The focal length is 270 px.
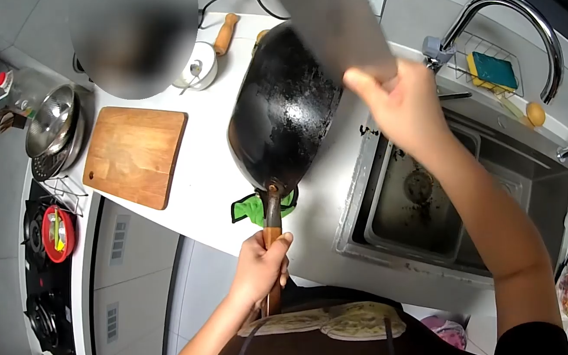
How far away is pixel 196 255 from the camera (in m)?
1.478

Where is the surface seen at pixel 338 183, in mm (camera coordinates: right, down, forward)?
(113, 13, 552)

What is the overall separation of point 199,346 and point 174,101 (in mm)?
567

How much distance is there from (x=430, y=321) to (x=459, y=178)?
1.278 metres

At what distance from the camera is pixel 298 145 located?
11.92 inches

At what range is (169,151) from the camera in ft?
1.955

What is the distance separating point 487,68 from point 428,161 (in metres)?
0.352

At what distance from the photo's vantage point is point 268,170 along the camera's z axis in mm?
336

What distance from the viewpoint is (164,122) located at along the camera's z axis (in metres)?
0.619

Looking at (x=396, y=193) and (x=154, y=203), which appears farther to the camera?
(x=396, y=193)

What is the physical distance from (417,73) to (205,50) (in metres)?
0.591

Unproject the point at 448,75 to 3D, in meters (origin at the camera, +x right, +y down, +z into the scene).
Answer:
(0.408, -0.271, 0.551)

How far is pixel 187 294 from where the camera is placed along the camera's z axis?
1.485 m

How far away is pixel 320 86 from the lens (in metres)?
0.278

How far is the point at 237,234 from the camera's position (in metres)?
0.568

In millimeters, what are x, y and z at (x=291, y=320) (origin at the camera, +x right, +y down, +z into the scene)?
(3, 143, 241)

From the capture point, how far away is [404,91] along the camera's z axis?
0.208 meters

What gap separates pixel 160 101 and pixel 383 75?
0.604 meters

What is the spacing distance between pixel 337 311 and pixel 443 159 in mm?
185
